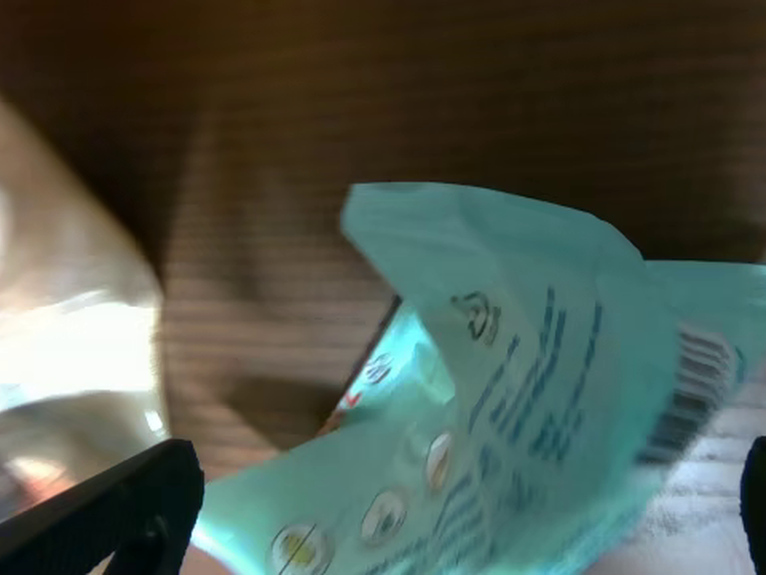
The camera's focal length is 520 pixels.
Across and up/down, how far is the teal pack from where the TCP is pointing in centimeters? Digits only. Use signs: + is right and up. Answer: 1.8, 3.0
